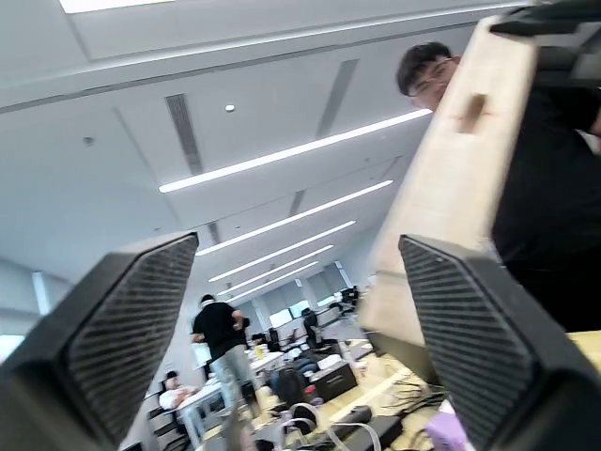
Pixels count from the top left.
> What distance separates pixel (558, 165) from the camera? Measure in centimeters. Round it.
76 centimeters
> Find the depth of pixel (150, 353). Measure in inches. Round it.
3 inches
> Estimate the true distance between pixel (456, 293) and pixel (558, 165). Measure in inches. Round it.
39 inches
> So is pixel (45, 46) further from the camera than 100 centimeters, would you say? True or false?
True
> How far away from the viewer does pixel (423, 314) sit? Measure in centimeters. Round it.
8 centimeters
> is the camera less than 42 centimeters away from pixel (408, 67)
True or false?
False
